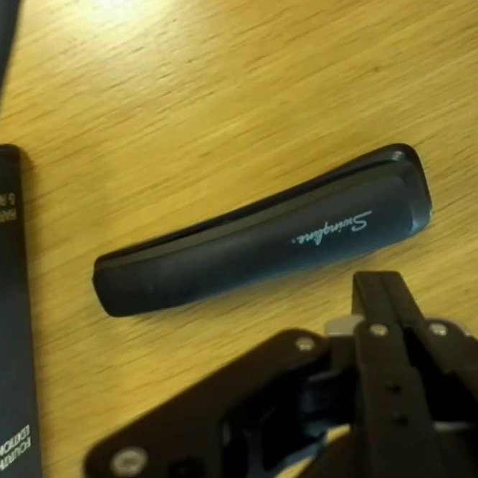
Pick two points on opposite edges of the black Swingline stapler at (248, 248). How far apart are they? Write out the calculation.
Physical size ≈ 15.8 cm
Edges: (102, 306), (426, 180)
Size in pixels = √((426 - 102)² + (306 - 180)²) = 348 px
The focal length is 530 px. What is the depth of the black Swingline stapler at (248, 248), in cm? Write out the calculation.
Depth = focal length × physical size / size in pixels = 530 × 15.8 / 348 = 24.1 cm
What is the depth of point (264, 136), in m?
0.26
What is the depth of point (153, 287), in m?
0.23
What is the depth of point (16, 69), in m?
0.25
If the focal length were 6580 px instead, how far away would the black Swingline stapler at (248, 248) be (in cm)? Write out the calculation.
Depth = focal length × physical size / size in pixels = 6580 × 15.8 / 348 = 298.7 cm
